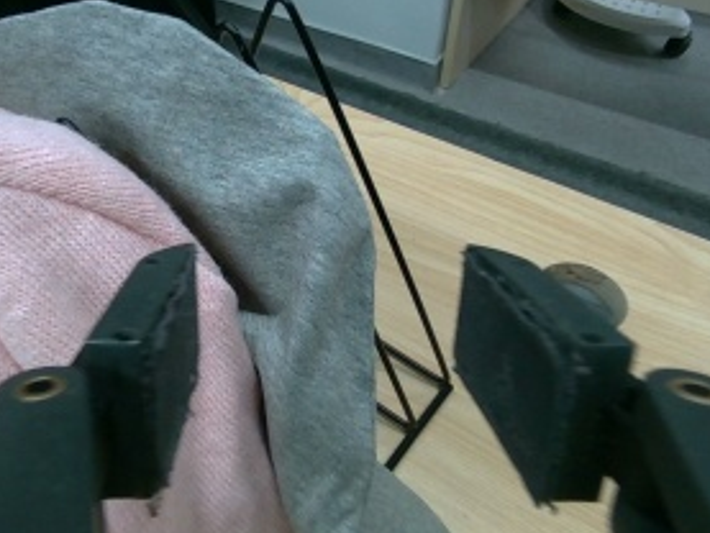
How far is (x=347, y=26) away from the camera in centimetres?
148.9

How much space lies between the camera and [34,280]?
0.109 meters

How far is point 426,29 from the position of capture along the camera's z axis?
1.387 m

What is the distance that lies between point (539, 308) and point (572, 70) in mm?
1648

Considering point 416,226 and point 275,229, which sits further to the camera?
point 416,226

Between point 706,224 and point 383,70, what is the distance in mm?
826

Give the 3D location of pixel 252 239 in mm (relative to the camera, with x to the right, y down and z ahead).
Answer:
(-25, -6, 132)

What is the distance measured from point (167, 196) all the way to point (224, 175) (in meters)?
0.017

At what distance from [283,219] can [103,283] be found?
1.72 inches

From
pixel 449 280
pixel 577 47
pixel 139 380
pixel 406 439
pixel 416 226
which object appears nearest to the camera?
pixel 139 380

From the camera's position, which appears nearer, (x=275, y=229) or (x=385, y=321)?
(x=275, y=229)

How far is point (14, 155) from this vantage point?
111 millimetres

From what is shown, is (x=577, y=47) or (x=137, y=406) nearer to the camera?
(x=137, y=406)

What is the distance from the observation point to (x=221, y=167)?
0.127 meters

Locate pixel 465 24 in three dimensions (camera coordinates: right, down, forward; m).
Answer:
(0.266, -0.594, 1.390)

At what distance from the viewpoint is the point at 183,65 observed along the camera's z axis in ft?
0.404

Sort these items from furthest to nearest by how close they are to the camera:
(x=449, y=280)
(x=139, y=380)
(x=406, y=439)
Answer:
1. (x=449, y=280)
2. (x=406, y=439)
3. (x=139, y=380)

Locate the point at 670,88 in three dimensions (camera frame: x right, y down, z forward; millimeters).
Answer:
(780, -448, 1489)

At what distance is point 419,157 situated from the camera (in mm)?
409

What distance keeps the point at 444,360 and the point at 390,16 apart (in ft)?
4.263

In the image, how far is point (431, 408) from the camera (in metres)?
0.283

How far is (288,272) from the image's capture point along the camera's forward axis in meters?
0.135

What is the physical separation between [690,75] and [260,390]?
5.621ft
